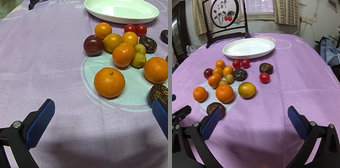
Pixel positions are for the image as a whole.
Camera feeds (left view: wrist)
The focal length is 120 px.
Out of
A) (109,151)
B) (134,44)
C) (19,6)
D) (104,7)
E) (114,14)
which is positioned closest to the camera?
(109,151)

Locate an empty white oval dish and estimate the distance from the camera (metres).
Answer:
[149, 9], 0.321 metres

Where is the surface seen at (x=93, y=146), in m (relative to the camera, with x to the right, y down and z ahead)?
(0.009, 0.078, 0.136)

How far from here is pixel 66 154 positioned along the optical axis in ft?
0.43

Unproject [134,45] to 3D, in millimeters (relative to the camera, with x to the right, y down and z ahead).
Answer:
(98, -76, 212)

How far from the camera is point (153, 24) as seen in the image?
0.937 ft

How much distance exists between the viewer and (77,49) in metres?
0.24

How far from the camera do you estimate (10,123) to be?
0.16m

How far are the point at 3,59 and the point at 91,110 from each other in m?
0.24

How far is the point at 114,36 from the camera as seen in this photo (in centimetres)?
20.8

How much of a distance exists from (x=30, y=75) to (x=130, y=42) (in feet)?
0.67

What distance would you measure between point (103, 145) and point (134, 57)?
0.496ft

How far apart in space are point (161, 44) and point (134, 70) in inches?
4.87

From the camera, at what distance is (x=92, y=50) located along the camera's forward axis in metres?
0.21

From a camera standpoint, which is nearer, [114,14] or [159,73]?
[159,73]

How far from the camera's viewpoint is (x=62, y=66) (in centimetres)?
21.7

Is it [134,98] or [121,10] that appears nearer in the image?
[134,98]

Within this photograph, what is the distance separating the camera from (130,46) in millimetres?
182
